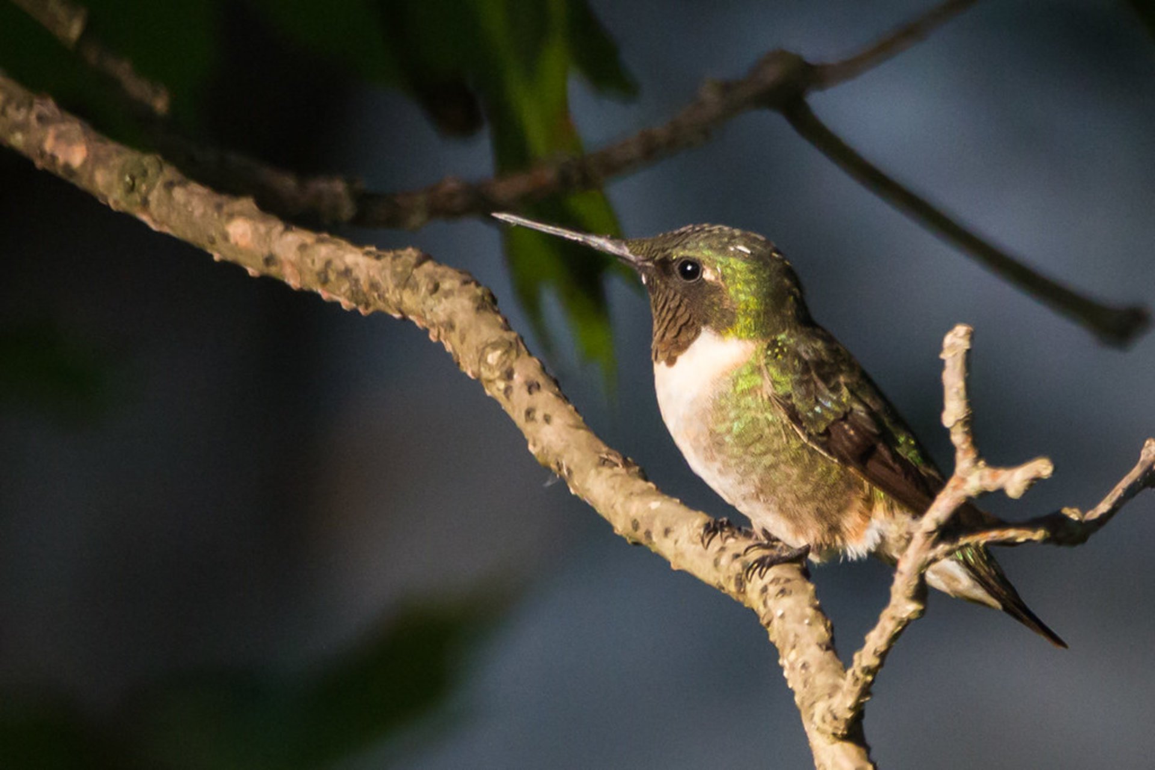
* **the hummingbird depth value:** 216 mm
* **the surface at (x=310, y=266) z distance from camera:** 191 mm
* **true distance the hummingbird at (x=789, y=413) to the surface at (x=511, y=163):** 46 mm
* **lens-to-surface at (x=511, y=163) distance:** 194 mm
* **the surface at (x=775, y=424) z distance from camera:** 217 mm
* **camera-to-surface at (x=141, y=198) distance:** 197 mm
